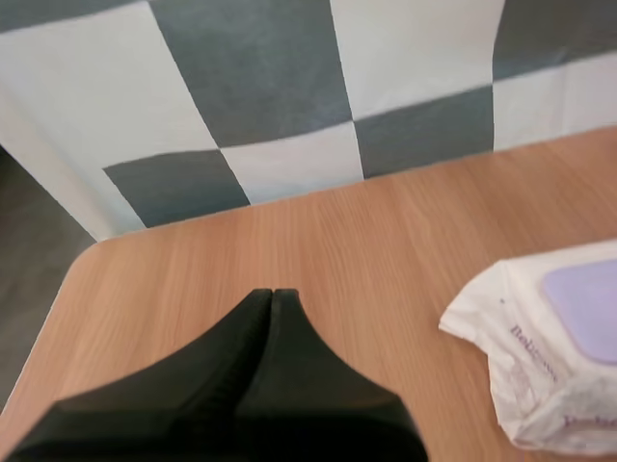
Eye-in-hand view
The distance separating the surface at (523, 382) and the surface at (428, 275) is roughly 120 mm.
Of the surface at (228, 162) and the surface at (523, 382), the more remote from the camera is the surface at (228, 162).
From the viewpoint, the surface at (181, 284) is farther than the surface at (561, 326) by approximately 186 mm.
